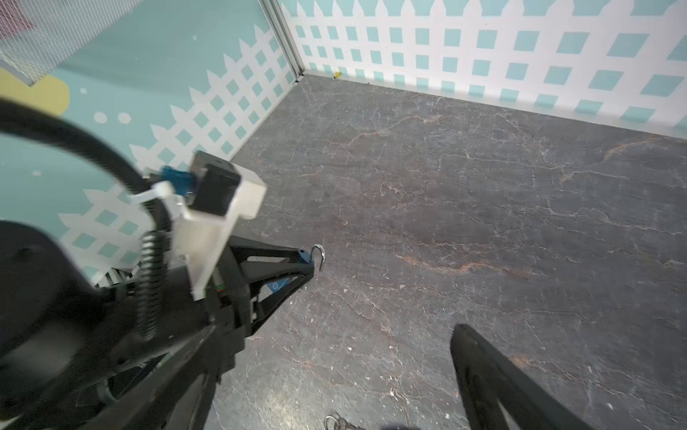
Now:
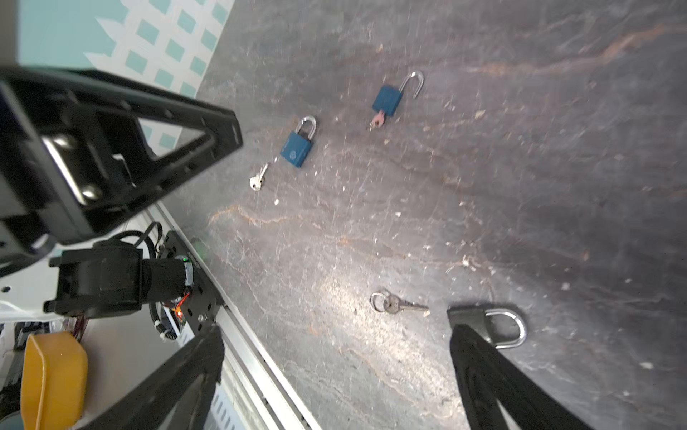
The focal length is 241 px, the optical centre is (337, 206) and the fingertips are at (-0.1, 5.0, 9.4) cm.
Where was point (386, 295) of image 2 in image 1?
[336, 418]
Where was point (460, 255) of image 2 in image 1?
[388, 387]
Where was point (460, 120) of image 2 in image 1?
[391, 288]
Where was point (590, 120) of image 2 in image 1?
[456, 306]
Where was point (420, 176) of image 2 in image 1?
[365, 321]
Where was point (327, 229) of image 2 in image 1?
[295, 353]
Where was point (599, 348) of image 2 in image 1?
out of view
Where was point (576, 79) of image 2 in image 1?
[449, 279]
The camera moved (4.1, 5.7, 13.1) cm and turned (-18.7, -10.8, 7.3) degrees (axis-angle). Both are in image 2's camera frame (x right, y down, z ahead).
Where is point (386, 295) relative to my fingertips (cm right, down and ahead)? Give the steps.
In image 1: (336, 418)
Lens distortion: small, but non-square pixels can throw off triangulation
Estimated depth ≈ 23.7 cm
Right of the camera ≈ 4.8 cm
Down from the camera ≈ 8.3 cm
Offset = (right, down, depth) - fingertips = (4.8, 8.3, 23.7) - (-0.1, 5.0, 9.4) = (4.9, 3.3, 14.3) cm
Between the fingers? no
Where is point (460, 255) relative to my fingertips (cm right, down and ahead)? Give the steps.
In image 1: (388, 387)
Lens distortion: small, but non-square pixels can throw off triangulation
Estimated depth ≈ 21.1 cm
Right of the camera ≈ 10.8 cm
Down from the camera ≈ 4.0 cm
Offset = (right, down, depth) - fingertips = (10.8, 4.0, 21.1) - (-0.1, 5.0, 9.4) = (10.9, -1.0, 11.7) cm
Between the fingers? no
